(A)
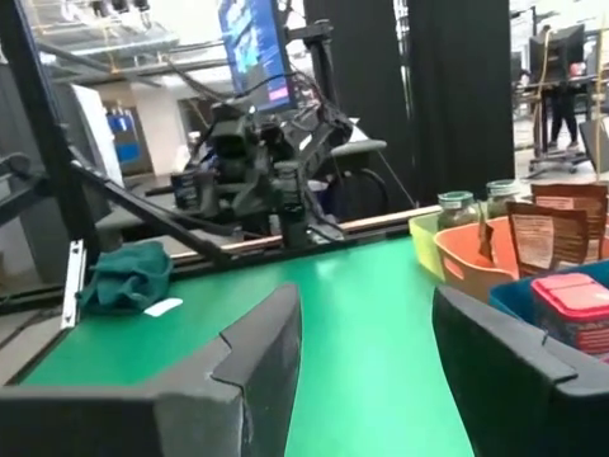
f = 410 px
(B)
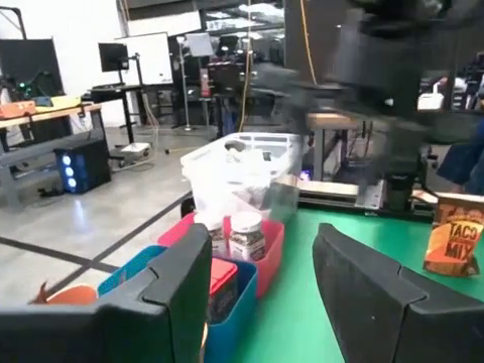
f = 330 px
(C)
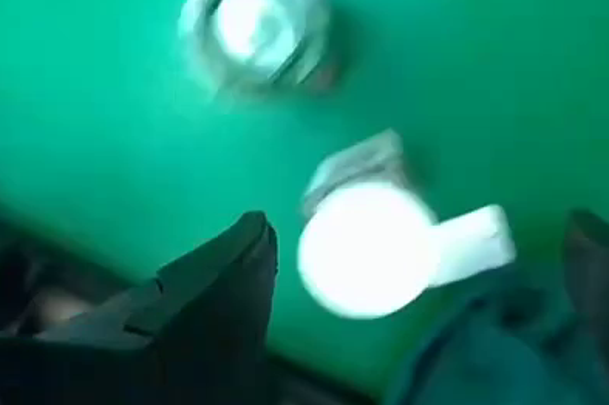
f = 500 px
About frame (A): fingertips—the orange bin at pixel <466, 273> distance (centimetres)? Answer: About 34.3 cm.
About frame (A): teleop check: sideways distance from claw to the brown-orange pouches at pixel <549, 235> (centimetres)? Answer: 22.6 cm right.
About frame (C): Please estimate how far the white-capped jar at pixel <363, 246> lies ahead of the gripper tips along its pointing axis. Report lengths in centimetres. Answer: About 5.5 cm.
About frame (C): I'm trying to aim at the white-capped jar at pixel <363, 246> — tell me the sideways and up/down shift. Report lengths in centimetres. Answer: 1.3 cm left, then 3.5 cm down.
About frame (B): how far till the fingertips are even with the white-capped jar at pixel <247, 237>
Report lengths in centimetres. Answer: About 31.8 cm.
